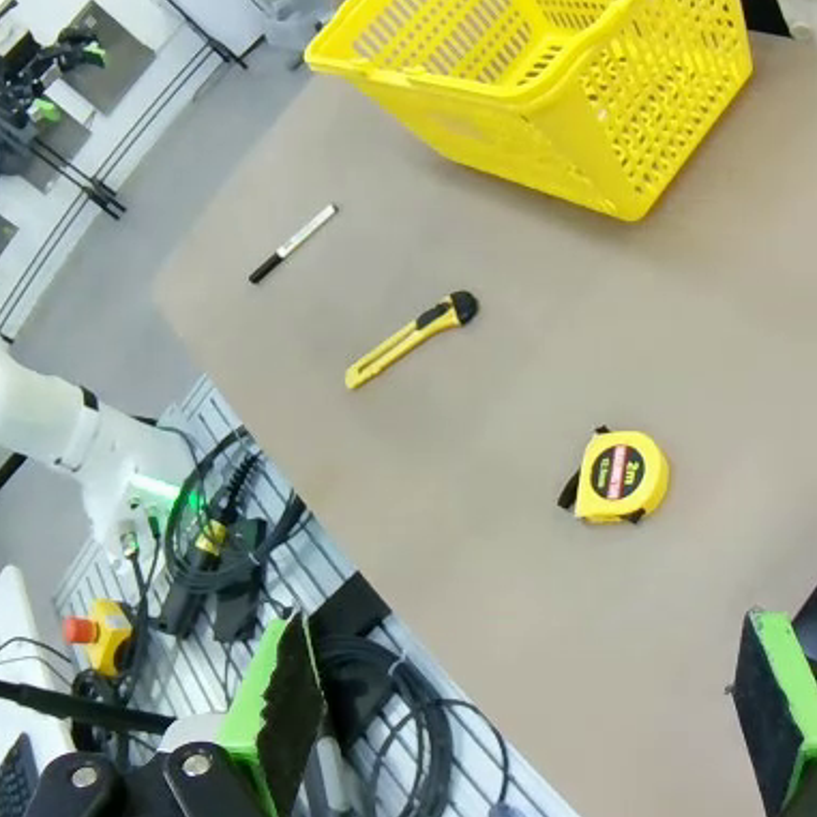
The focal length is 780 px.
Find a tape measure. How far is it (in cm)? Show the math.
Location: (618, 483)
Opposite edges: (598, 522), (645, 433)
Size in pixels = √((645 − 598)² + (522 − 433)²) = 101 px
Actual size ≈ 6.6 cm
Depth = focal length × actual size / size in pixels = 780 × 6.6 / 101 = 51.0 cm
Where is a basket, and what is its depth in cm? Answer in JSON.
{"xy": [595, 43], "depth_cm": 45.6}
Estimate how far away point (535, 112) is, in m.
0.48
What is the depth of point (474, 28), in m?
0.76
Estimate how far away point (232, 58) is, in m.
4.05
